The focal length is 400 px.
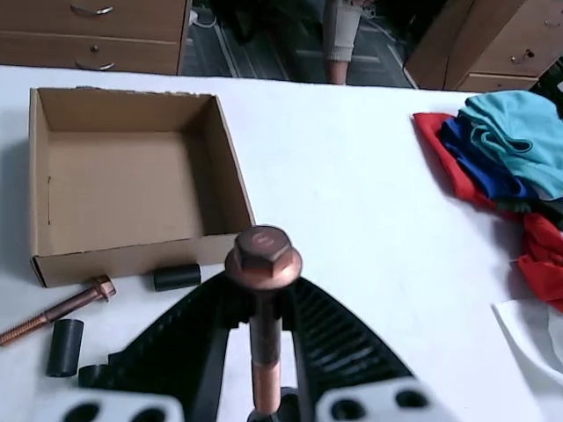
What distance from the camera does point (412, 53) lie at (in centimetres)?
198.4

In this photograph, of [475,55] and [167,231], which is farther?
[475,55]

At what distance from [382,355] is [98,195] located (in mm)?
303

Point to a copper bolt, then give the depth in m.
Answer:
[263, 256], 0.114 m

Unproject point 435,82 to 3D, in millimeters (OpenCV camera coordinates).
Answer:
(690, -575, 1793)

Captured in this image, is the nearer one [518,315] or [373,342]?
[373,342]

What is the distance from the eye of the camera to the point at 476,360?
36.3cm

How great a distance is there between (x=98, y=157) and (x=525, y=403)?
439 millimetres

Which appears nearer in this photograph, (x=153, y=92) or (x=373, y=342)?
(x=373, y=342)

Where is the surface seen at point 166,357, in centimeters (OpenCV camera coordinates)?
(-2.5, 3.2, 8.8)

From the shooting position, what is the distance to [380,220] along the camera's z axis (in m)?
0.419

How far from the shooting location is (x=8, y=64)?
42.09 inches

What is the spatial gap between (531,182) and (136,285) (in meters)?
0.404

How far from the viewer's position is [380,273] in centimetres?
38.2

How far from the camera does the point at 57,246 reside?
0.302 m

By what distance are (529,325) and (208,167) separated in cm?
35.2

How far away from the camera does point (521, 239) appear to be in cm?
46.3

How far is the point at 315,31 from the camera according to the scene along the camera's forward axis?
1823 millimetres
